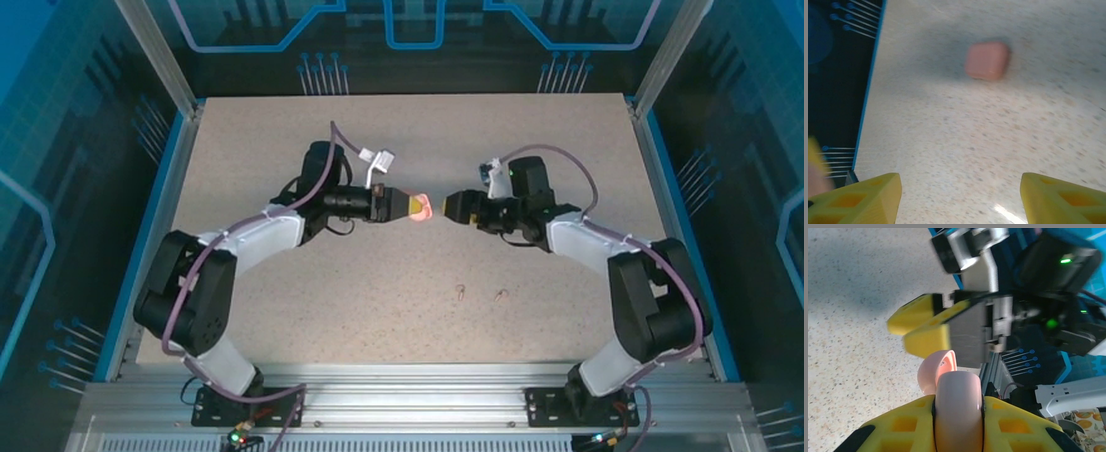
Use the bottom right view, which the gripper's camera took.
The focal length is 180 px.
Input: How far into the scene is the spot at pixel (838, 294), counting from the camera, in mm? Reply in plain English.
Output: 250 mm.
Input: Could you check if the spot at pixel (1025, 286) is closer to the camera than 310 mm? (yes/no)
Output: Yes.
Input: Depth to the spot at pixel (954, 409), please. Report lengths in mm. Reply in plain English.
Output: It's roughly 69 mm from the lens.
Input: From this vantage point, how far off is the charging case near (958, 401), in mm? Reply in plain English.
Output: Around 70 mm.
Input: If I drew a straight line from the charging case near (958, 401) to the spot at pixel (923, 304), how long would it be, in mm? Reply in plain English.
Output: Looks like 164 mm.
Input: From this vantage point, how far off is the spot at pixel (828, 314), in mm? Reply in plain English.
Output: Approximately 230 mm.
Input: Depth to the spot at pixel (923, 304), please. Report lengths in mm. Reply in plain English.
Output: That's 215 mm.
